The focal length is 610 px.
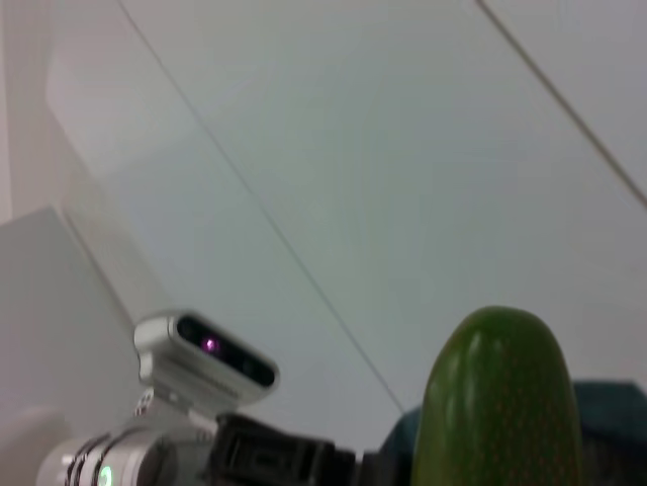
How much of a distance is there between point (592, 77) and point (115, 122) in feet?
2.251

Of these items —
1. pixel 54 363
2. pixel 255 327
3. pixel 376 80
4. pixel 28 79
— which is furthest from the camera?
pixel 54 363

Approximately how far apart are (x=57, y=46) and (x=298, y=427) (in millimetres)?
663

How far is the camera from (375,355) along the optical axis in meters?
0.628

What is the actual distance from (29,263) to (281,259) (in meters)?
0.911

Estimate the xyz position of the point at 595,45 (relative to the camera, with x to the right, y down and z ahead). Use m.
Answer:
(0.152, -0.114, 0.354)

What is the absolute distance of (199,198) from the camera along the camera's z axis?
30.63 inches

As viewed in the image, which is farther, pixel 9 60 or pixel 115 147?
pixel 9 60

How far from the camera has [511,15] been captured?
384mm

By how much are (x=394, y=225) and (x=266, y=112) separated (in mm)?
180

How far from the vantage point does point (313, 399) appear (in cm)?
76.2

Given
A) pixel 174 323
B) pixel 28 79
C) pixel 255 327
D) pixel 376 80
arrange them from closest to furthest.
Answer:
pixel 174 323, pixel 376 80, pixel 255 327, pixel 28 79

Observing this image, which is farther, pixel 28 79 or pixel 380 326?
pixel 28 79

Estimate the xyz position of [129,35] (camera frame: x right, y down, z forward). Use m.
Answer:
(-0.242, -0.252, 0.745)

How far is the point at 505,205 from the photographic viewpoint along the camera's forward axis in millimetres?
437

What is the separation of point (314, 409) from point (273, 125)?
366 millimetres

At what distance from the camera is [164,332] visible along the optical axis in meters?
0.362

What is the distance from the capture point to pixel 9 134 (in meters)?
1.458

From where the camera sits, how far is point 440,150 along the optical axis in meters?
0.462

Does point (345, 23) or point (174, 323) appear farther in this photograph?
point (345, 23)

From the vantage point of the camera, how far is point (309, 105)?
0.553 m

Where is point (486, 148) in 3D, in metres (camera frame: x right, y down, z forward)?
(0.110, -0.068, 0.432)

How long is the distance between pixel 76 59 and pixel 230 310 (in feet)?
1.392
